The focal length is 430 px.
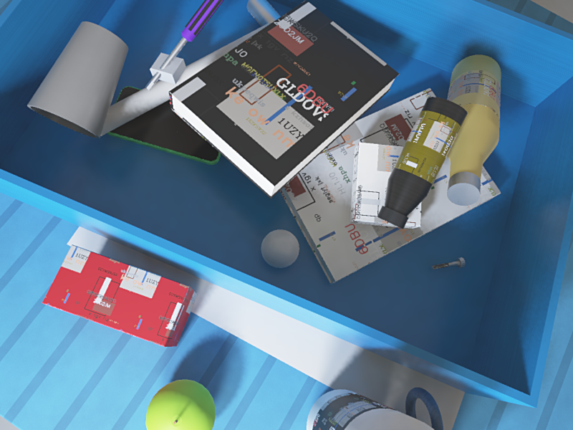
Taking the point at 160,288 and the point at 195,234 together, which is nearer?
the point at 160,288

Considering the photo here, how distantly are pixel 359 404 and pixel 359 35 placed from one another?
0.48 metres

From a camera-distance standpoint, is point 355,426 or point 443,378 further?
point 443,378

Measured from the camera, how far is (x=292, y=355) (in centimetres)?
47.4

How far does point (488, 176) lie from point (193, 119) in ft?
1.17

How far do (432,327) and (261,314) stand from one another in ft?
0.65

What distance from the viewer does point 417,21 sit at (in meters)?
0.54

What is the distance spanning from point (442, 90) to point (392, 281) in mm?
276

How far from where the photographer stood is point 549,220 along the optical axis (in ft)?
1.47

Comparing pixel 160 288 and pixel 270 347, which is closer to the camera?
pixel 160 288

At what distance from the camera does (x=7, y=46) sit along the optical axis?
1.453 ft

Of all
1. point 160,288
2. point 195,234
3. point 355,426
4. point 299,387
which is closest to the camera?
point 355,426

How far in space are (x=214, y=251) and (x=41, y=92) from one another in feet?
0.79

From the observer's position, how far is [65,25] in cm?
51.1

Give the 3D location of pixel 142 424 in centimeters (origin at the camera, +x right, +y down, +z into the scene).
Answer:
(-14.8, 21.5, 44.1)

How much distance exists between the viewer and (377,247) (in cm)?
48.7

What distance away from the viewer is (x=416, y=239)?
52.3cm

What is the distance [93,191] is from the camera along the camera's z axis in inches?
19.87

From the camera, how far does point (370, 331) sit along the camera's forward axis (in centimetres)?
37.1

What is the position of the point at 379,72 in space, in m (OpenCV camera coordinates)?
(0.108, -0.165, 0.498)

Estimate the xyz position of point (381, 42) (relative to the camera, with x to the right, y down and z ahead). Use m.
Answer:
(0.132, -0.239, 0.598)

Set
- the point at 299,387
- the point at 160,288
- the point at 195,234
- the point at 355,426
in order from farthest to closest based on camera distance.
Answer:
the point at 195,234 > the point at 299,387 > the point at 160,288 > the point at 355,426

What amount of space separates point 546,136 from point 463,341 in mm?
270
